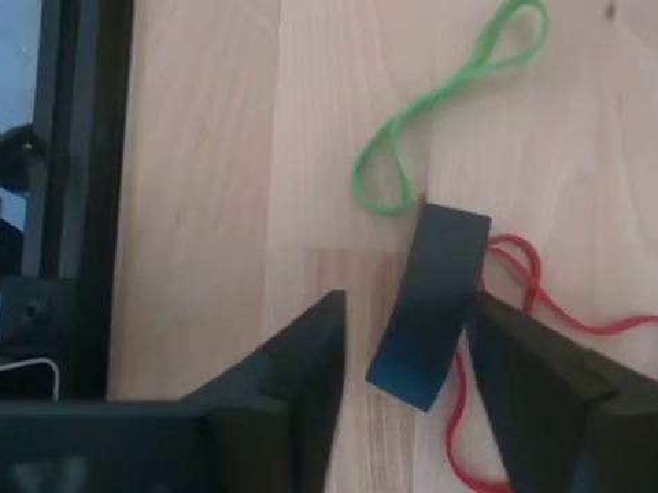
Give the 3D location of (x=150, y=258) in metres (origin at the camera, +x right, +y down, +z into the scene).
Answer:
(-0.053, 0.003, 0.138)

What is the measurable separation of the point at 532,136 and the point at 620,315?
2.15 inches

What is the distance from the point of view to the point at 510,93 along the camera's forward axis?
121 millimetres

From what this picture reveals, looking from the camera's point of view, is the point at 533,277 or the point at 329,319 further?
the point at 533,277

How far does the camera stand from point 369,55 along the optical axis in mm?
128

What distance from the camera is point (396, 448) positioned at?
123 mm

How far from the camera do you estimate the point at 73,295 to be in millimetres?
135

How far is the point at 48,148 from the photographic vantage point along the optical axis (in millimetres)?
141

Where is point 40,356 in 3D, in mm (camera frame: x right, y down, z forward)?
(-76, 29, 124)

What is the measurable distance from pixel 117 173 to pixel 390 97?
0.086 m

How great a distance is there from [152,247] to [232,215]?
0.026 m

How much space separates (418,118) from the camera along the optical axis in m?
0.125

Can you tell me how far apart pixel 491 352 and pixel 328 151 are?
0.236 ft

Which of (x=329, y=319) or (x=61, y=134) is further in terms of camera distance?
(x=61, y=134)

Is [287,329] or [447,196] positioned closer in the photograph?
[287,329]

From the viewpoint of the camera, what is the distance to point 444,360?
0.353ft

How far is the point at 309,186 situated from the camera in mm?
130
